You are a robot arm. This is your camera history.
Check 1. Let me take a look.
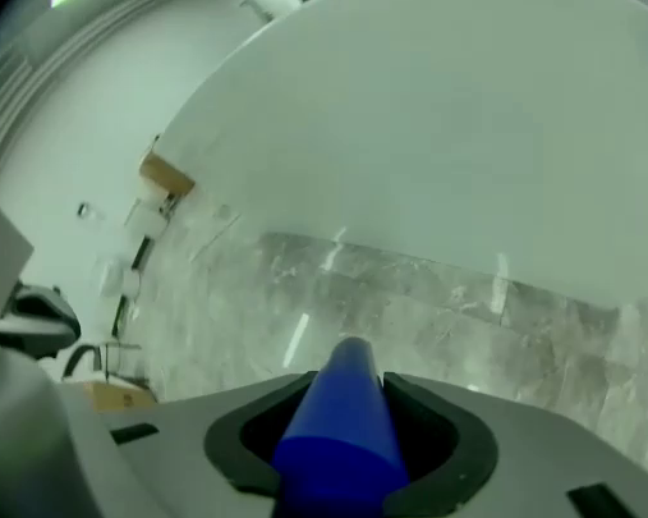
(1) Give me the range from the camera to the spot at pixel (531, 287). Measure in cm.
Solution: 32.5 centimeters, roughly.
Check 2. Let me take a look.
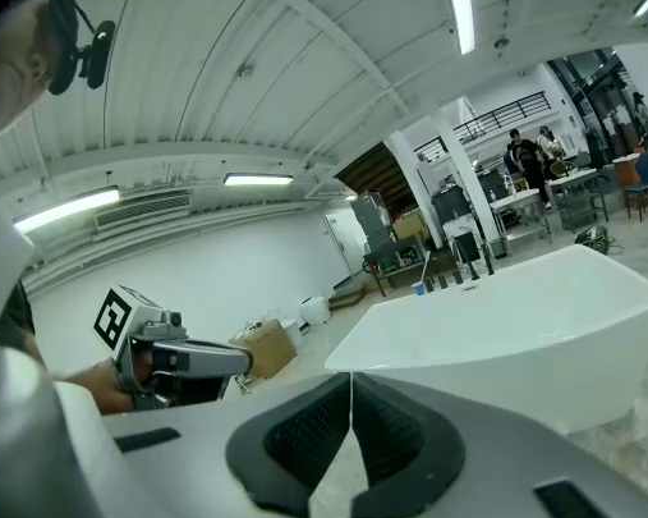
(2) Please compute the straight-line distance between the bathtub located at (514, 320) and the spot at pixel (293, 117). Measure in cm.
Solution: Roughly 285.5 centimeters in a straight line.
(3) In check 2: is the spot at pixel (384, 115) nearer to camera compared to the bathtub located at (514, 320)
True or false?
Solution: False
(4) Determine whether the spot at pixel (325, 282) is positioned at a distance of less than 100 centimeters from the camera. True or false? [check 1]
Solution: True
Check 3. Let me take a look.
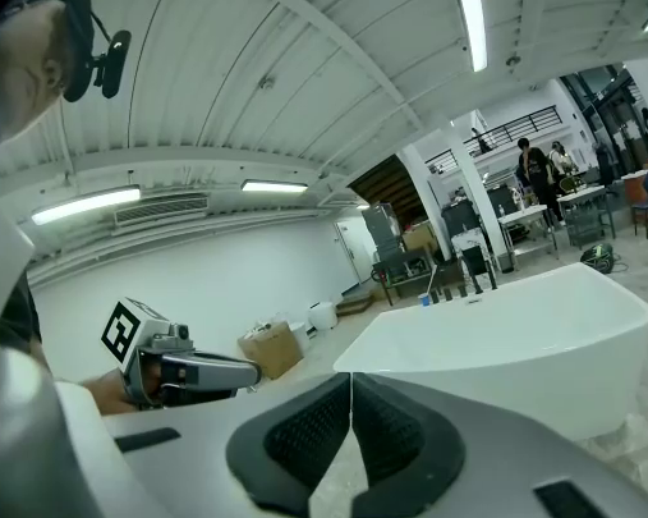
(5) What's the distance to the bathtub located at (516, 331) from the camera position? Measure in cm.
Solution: Its depth is about 48.9 centimeters.
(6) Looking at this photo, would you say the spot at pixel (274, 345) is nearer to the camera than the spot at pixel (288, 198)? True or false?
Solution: True
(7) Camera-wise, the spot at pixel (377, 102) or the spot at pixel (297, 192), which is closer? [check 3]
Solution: The spot at pixel (377, 102) is nearer.
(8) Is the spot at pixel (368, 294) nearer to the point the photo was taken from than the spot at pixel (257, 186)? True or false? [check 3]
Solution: False
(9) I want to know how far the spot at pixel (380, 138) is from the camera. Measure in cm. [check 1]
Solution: Close to 23.7 centimeters.
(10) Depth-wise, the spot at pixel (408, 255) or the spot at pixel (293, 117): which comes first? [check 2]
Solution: The closer one is the spot at pixel (293, 117).
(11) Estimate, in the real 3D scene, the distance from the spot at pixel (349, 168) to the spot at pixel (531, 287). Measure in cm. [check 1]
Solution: 53.0 centimeters or so.
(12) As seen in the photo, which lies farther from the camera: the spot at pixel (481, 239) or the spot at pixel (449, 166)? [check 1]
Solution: The spot at pixel (481, 239) is more distant.
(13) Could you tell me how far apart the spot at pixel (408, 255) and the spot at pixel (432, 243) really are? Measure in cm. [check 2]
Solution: I get 50.8 centimeters.
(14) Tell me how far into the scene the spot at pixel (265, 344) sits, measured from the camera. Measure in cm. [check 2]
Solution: Roughly 242.9 centimeters from the viewpoint.
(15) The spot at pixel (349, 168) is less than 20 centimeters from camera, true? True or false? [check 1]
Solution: False
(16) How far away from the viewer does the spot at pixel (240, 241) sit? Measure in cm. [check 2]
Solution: It's about 364.3 centimeters away.
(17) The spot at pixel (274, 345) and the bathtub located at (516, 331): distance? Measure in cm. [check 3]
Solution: I'd say 264.8 centimeters.
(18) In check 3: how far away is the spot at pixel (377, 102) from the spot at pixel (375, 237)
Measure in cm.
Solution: I'd say 239.3 centimeters.
